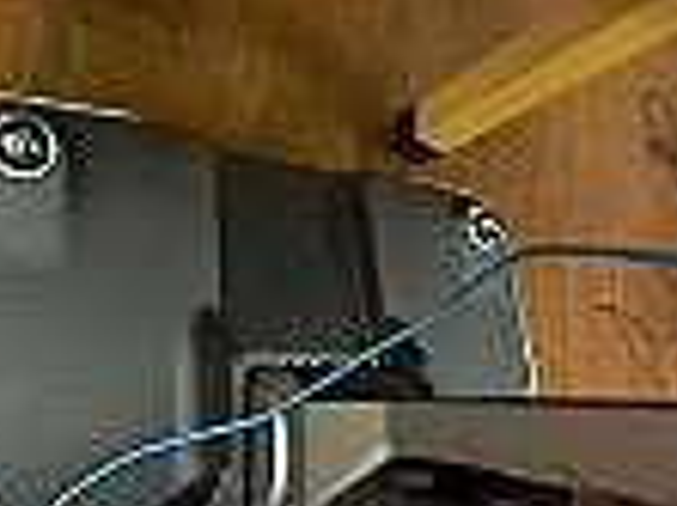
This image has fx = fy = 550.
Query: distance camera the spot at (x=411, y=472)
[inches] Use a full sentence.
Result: The camera's distance to the spot at (x=411, y=472) comes out to 14.1 in.
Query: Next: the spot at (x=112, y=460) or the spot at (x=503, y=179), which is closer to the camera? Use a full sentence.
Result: Measured from the camera, the closer of the spot at (x=112, y=460) and the spot at (x=503, y=179) is the spot at (x=112, y=460).
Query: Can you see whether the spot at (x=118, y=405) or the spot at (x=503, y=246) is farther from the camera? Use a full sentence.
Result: Between the spot at (x=118, y=405) and the spot at (x=503, y=246), the more distant from the lens is the spot at (x=503, y=246).
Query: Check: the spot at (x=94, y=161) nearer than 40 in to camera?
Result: yes
